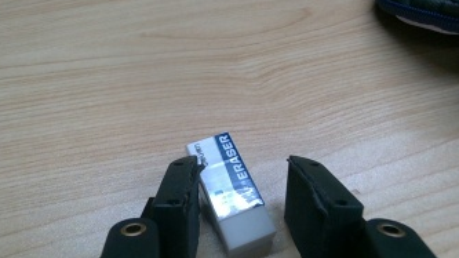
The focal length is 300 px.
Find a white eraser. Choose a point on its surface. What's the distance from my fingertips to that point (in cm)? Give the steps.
Where the fingertips would meet: pixel (239, 184), depth ≈ 11.4 cm
White eraser: pixel (232, 203), depth ≈ 10.1 cm
Forward = object depth − fingertip depth = 10.1 − 11.4 = -1.3 cm
Right of the fingertips ≈ -0.3 cm
Down from the fingertips ≈ 0.6 cm
Distance = √(forward² + right² + down²) = √((-1.3)² + (-0.3)² + 0.6²) = 1.5 cm
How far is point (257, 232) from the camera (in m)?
0.097
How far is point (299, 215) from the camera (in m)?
0.084
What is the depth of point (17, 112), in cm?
13.7
